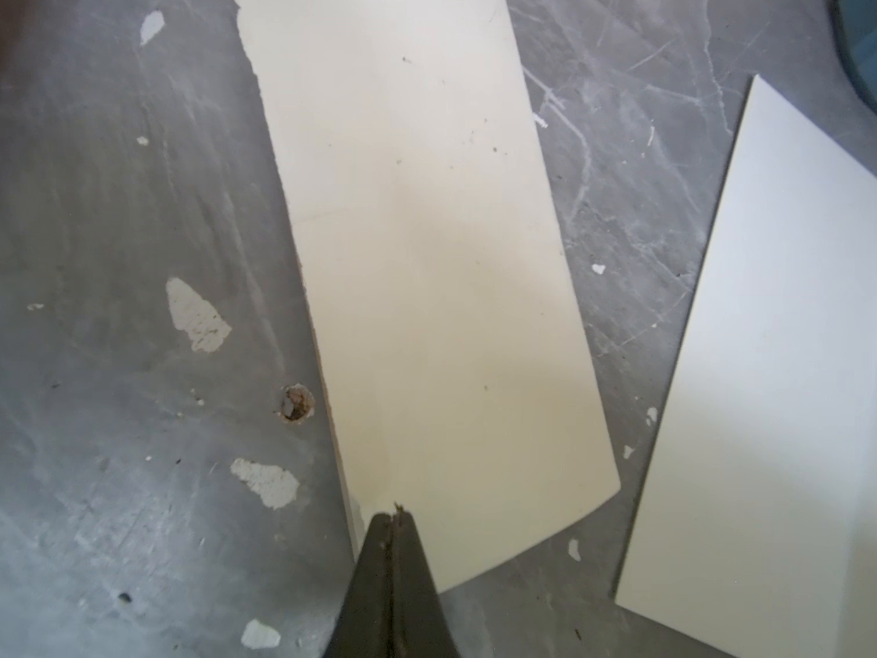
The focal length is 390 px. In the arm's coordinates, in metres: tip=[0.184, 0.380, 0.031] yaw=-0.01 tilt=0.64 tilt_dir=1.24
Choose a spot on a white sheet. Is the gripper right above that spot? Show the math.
White sheet: at (466, 414)
Going straight down, the gripper lands at: (369, 505)
Offset right in the picture ≈ 0.032 m
Offset up in the picture ≈ 0.023 m
Picture right, in the arm's axes = (cos(yaw), sin(yaw)) = (cos(-0.01), sin(-0.01)) = (1.000, -0.010)
Picture up, in the arm's axes = (-sin(yaw), cos(yaw)) = (0.010, 1.000)
Move = offset right × picture right + offset up × picture up = 0.032 × (1.000, -0.010) + 0.023 × (0.010, 1.000) = (0.032, 0.023) m
Target = tip + move = (0.184, 0.380) + (0.032, 0.023) = (0.216, 0.403) m
Distance to move = √(0.032² + 0.023²) = 0.039 m
Lined up (within 0.02 m)? 0.039 ≥ 0.02, so no
